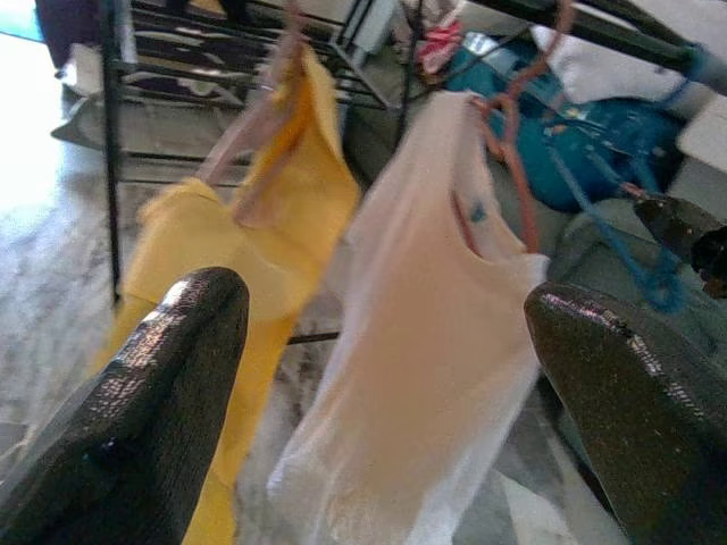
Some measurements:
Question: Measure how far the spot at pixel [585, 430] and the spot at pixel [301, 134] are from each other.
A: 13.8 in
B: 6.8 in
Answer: A

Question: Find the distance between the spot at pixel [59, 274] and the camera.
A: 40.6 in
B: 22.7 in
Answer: A

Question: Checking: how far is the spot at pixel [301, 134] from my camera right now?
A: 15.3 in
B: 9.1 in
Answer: A

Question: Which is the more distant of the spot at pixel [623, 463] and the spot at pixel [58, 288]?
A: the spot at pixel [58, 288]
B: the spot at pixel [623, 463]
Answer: A

